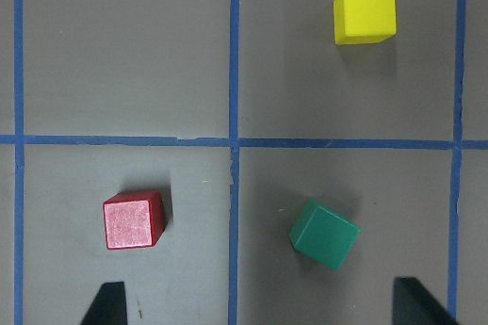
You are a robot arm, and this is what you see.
- Report the distance the red block at 135,219 lies ahead of the fingertips along the gripper's heading. In cm, please.
- Roughly 26.5cm.
- Is the gripper to the left of the red block at 135,219 in the image?
- no
